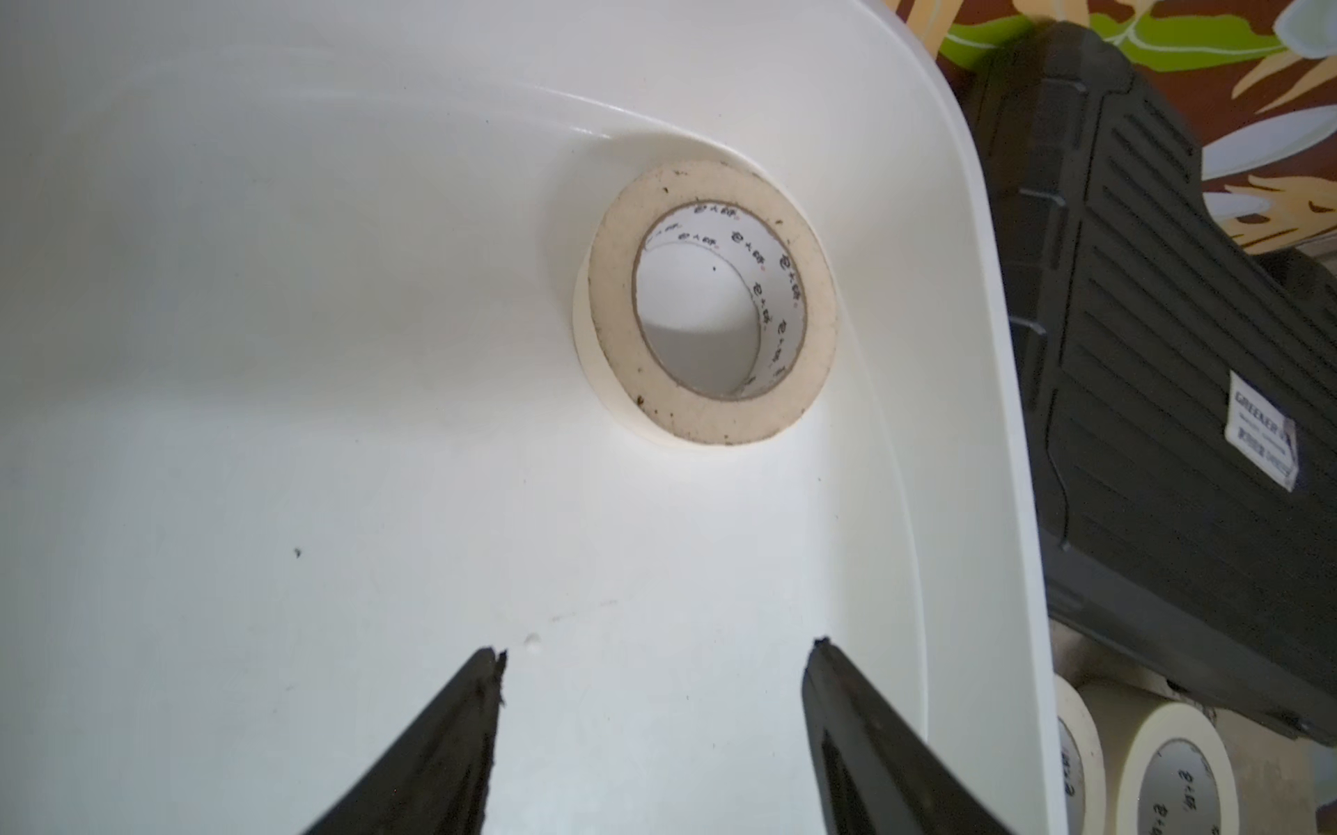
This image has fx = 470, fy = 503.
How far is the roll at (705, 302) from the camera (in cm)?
18.6
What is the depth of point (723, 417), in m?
0.188
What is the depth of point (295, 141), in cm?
17.3
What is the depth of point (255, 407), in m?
0.165
